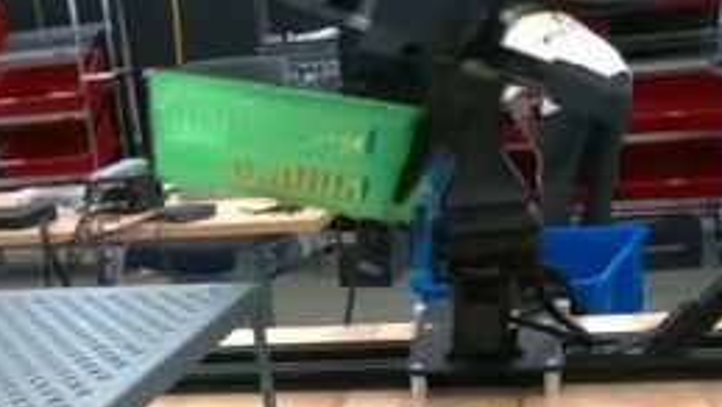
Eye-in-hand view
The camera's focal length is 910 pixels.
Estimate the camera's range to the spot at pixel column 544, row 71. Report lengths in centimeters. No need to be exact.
Approx. 44 cm.
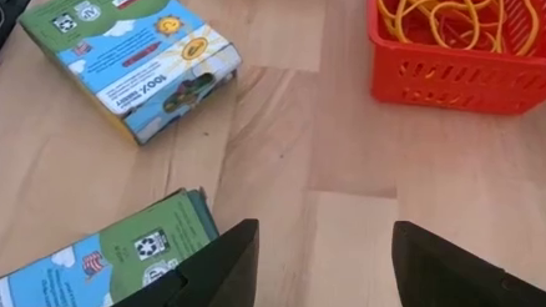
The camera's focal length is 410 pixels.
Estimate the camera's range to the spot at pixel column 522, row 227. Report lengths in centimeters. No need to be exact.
Approx. 20 cm.
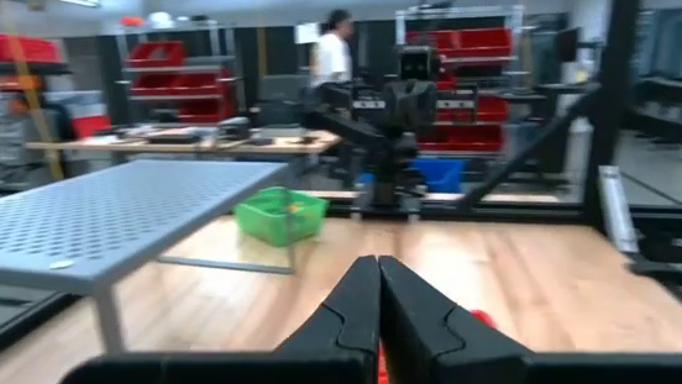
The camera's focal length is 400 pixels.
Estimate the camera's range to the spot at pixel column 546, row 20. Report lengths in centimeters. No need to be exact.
Approx. 403 cm.
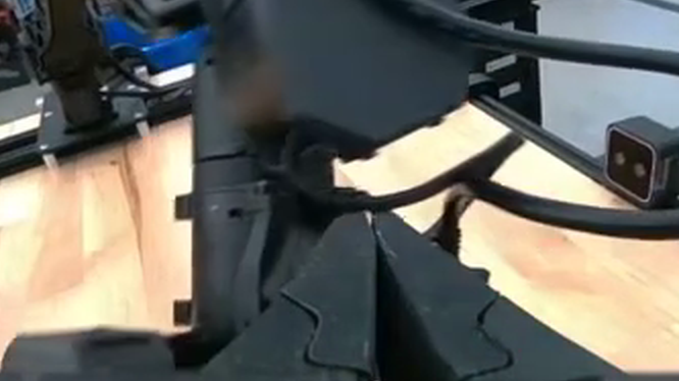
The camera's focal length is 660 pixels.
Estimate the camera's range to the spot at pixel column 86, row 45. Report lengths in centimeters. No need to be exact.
Approx. 68 cm.
